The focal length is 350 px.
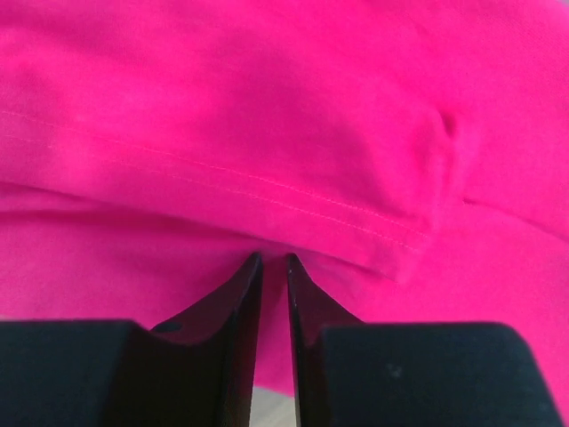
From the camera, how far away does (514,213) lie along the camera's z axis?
0.17 meters

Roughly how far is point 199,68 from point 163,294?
0.10 metres

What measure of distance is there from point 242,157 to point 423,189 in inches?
3.21

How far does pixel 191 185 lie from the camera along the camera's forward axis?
0.14 metres

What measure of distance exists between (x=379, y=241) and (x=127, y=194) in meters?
0.11

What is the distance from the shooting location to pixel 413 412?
29 mm

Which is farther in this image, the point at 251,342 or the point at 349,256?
the point at 349,256

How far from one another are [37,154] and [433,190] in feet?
0.54

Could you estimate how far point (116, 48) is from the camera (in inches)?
5.13

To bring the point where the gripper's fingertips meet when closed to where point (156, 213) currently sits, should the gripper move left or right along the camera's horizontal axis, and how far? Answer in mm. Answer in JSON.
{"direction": "left", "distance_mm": 49}

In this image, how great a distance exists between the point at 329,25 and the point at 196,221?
9.5 cm

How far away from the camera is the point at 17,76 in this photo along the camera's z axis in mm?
127

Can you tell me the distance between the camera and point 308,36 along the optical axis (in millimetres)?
138

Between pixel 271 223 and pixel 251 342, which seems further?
pixel 271 223

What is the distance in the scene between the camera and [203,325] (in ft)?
0.24

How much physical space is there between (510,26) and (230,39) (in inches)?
4.66

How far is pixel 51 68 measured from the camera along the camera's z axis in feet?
0.42

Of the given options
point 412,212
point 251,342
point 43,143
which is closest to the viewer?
point 251,342

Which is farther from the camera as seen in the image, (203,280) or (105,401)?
(203,280)

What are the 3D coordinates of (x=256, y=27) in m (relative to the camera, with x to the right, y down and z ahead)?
(-0.012, -0.073, 0.132)

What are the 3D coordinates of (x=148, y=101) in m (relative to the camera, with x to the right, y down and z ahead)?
(-0.054, -0.046, 0.135)

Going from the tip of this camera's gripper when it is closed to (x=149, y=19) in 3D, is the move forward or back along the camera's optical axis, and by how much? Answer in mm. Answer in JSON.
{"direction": "back", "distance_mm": 20}

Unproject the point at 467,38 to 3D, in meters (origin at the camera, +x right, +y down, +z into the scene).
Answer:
(0.077, -0.077, 0.147)

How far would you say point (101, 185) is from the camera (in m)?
0.14

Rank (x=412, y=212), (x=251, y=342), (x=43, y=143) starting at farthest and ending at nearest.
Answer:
1. (x=412, y=212)
2. (x=43, y=143)
3. (x=251, y=342)

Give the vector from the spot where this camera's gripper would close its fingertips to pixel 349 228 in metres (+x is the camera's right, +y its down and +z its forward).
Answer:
(0.034, -0.012, 0.005)

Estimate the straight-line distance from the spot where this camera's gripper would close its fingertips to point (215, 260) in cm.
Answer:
2.5
